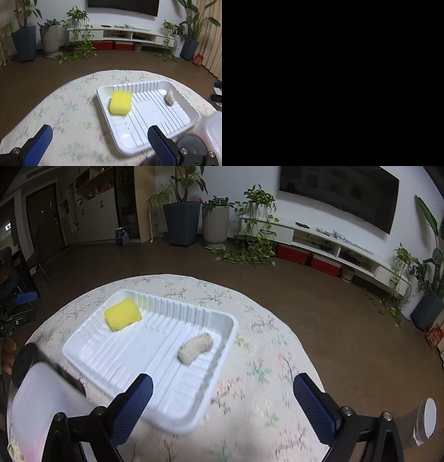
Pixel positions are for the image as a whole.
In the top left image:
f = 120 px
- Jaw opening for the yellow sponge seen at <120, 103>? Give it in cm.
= 5.8
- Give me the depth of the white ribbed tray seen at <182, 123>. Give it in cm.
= 25.7
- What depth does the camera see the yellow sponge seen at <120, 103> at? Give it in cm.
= 27.7
